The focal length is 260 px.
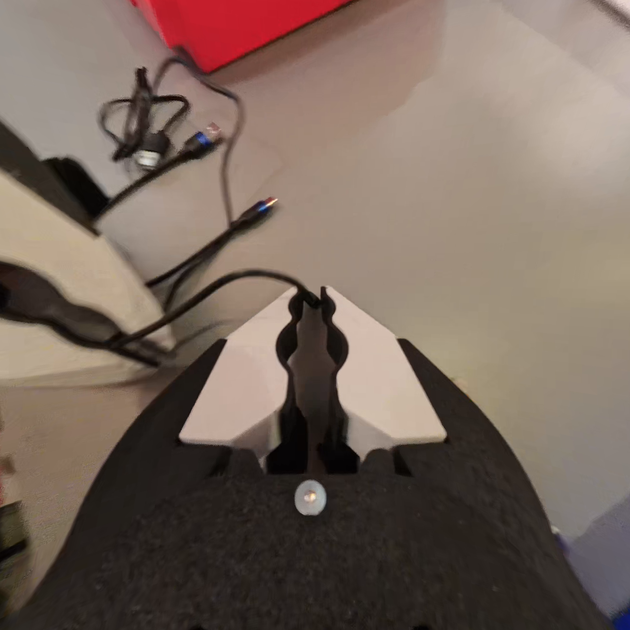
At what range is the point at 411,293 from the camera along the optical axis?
0.531ft

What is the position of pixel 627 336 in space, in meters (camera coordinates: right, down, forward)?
(0.178, 0.012, 0.151)

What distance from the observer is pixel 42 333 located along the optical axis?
0.310 feet

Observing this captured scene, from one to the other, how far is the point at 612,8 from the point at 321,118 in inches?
10.39

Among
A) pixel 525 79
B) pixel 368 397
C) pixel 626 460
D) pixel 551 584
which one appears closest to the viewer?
pixel 551 584

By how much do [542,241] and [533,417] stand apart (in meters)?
0.109

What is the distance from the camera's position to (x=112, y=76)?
0.220 metres

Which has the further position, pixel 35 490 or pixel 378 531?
pixel 35 490

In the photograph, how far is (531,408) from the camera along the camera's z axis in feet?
0.467

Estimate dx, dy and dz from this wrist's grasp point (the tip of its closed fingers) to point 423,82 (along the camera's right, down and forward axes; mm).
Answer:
(86, -166, 54)

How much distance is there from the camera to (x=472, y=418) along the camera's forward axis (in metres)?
0.068

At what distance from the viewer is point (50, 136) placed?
205 millimetres

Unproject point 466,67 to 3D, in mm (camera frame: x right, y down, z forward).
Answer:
(119, -195, 209)

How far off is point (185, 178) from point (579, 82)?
0.304 meters

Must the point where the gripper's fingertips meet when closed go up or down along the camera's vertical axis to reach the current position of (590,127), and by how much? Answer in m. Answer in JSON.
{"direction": "up", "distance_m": 0.119}

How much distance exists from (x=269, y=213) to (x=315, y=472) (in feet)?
0.525

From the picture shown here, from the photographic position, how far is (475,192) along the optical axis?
17.9 cm

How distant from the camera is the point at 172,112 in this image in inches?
8.17

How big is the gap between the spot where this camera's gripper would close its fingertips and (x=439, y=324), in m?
0.077

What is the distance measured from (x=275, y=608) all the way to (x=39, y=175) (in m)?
0.139

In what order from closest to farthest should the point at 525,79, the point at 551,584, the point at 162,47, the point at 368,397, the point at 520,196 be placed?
the point at 551,584
the point at 368,397
the point at 520,196
the point at 525,79
the point at 162,47

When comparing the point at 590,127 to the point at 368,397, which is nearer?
the point at 368,397

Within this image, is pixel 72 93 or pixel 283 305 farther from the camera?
pixel 72 93

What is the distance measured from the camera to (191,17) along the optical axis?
180mm

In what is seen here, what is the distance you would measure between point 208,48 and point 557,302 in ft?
0.990

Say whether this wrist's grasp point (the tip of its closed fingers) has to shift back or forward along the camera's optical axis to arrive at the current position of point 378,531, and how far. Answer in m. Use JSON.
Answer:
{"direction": "back", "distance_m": 0.107}

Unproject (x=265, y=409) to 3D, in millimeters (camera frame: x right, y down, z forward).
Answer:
(-13, 25, 70)
